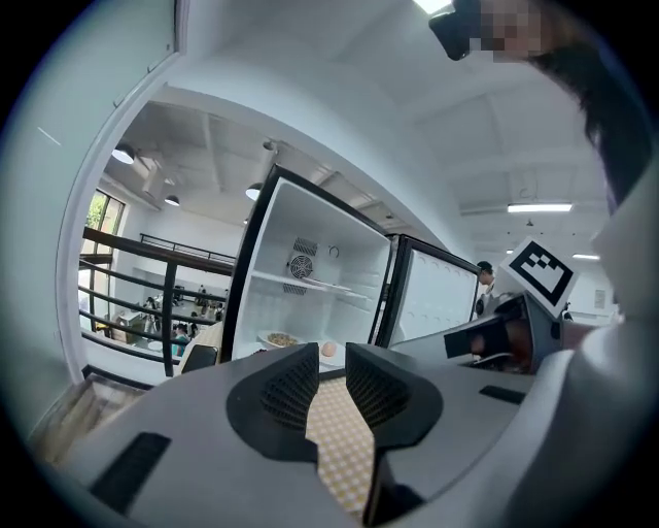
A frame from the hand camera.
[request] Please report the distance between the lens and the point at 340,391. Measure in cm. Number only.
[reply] 36.1
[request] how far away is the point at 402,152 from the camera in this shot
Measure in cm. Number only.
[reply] 186.4
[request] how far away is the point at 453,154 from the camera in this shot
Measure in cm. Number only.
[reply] 201.0
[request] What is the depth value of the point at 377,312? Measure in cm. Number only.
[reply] 46.6
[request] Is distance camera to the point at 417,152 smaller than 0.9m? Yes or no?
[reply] no
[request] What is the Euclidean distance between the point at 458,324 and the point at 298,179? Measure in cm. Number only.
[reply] 70.1
